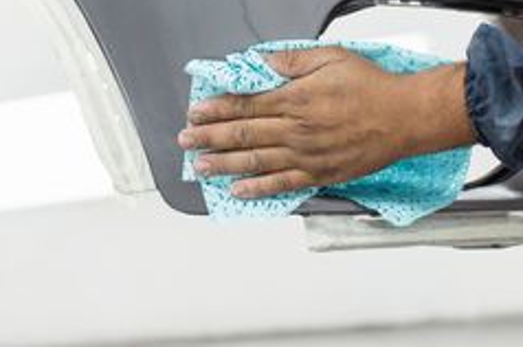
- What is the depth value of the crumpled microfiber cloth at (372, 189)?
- 116.0 cm.
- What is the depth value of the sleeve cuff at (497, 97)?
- 109.3 cm.
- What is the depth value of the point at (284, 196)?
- 111.6 cm.
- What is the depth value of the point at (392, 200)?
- 115.9 cm.
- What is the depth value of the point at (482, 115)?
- 109.6 cm.
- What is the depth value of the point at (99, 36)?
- 117.3 cm.
